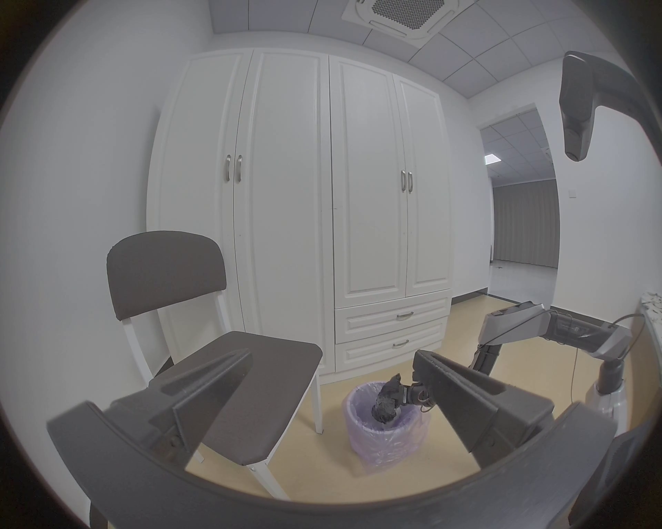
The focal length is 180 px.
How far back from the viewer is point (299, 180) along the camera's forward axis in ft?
2.221

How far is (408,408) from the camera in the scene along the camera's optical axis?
44.7 cm

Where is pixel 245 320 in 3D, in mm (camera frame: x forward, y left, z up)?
(688, 357, -230)

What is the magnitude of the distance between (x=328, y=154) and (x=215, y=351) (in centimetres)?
84.6

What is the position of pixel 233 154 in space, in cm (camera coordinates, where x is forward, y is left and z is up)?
(58.4, 38.8, 44.1)

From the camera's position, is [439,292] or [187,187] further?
[439,292]

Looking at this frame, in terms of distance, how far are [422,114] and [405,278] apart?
3.261 feet

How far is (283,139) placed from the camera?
24.88 inches

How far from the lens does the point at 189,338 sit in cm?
61.2

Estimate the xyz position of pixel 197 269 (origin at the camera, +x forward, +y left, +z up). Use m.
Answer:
(0.477, 0.418, -0.015)

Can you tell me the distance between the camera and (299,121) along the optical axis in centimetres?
63.6

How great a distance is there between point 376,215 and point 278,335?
701mm

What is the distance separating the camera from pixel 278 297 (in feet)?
2.353

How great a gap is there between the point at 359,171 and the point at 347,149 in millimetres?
115

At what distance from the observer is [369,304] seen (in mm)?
846

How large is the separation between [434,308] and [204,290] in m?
1.162

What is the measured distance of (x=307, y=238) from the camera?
2.362 ft

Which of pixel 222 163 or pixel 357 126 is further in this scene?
pixel 357 126

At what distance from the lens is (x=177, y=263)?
41.2cm

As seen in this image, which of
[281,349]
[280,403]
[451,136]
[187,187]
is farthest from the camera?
[451,136]

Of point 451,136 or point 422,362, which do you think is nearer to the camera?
point 422,362

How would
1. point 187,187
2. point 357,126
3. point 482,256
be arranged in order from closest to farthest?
point 187,187, point 357,126, point 482,256

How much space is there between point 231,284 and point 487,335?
81.6 cm
